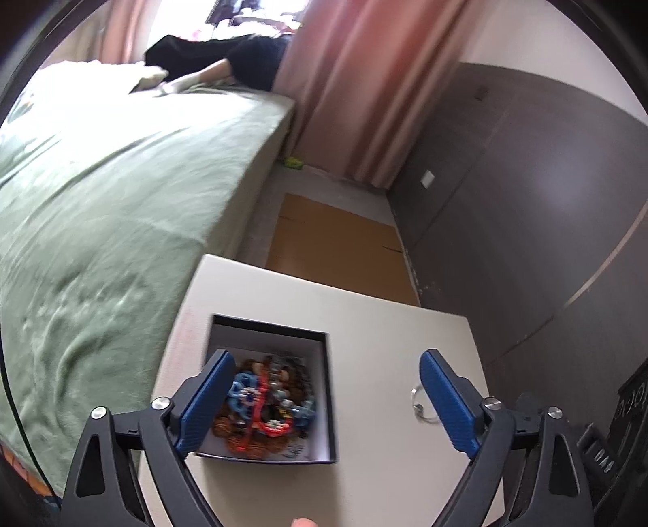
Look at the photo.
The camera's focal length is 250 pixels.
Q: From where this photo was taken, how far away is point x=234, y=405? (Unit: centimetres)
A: 17
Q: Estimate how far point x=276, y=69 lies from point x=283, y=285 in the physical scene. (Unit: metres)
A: 1.43
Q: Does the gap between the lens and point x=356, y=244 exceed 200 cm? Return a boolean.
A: False
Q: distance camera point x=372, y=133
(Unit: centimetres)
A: 131
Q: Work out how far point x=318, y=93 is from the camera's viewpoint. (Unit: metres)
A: 1.14
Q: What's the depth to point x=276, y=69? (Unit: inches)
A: 40
